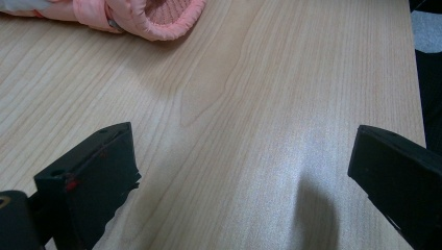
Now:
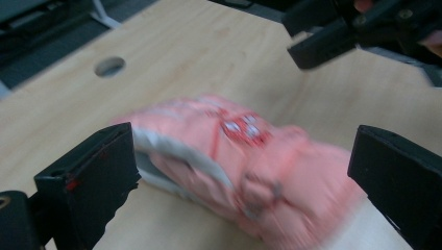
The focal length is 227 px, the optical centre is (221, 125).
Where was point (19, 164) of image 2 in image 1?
out of view
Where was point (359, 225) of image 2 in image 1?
[245, 15]
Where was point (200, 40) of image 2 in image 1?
out of view
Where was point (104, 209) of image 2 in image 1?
on the gripper
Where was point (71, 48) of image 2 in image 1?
out of view
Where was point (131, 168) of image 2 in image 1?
on the gripper
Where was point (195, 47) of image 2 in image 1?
out of view
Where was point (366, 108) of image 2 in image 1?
out of view
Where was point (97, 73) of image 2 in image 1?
out of view
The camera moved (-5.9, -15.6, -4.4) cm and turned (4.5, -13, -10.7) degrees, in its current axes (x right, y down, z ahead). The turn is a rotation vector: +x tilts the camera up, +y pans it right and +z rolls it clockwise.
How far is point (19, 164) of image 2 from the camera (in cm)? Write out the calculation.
In image 1: out of view, so can't triangulate
Depth: about 26.9 cm
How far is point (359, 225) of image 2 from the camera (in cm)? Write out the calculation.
In image 1: (245, 15)
Lens distortion: small
Without the rotation = (245, 15) rotated by (-4.5, 13, 10.7) degrees = (317, 42)
Shift in y = 42 - 225 = -183 px
Pixels from centre = 42 - 125 = -83 px
Depth = (focal length * move down - pixels from centre * move ahead) / shift = (227 * (-15.6) - (-83) * (-4.4)) / (-183) = (-3541.2 - 365.2) / (-183) = -3906.4 / (-183) = 21.3 cm
